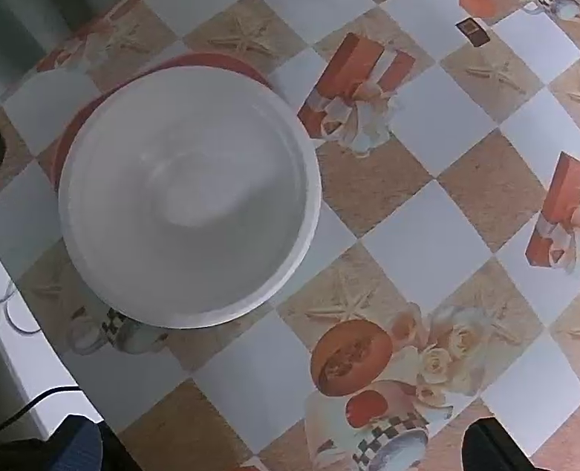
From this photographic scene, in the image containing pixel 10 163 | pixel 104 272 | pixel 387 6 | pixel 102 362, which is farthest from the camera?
pixel 387 6

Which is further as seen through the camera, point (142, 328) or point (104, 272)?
point (142, 328)

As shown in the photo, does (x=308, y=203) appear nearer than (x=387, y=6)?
Yes

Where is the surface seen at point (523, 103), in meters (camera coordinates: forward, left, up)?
(0.292, -0.167, 0.099)

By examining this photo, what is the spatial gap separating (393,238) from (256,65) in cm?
14.5

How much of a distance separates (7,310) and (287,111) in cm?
82.7

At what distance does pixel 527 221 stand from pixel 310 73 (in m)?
0.17

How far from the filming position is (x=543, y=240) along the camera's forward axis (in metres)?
0.27

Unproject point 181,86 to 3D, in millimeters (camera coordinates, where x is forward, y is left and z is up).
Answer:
(223, 55, 78)

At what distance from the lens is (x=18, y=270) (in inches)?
10.52

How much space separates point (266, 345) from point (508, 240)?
16.9 cm

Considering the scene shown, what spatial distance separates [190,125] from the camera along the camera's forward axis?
0.24m

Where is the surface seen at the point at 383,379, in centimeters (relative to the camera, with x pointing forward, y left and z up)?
(25.9, -5.6, -8.5)

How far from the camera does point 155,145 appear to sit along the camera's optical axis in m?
0.25

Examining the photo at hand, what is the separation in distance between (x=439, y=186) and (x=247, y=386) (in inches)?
6.75

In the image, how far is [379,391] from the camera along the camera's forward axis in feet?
0.84

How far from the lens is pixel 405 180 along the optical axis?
281 millimetres

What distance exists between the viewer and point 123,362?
0.26 metres

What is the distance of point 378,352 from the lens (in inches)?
10.30

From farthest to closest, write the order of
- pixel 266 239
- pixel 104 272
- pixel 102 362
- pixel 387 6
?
1. pixel 387 6
2. pixel 102 362
3. pixel 266 239
4. pixel 104 272

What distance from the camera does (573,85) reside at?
297 millimetres

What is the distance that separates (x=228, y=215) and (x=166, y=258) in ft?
0.14

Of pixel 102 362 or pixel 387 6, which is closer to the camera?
pixel 102 362
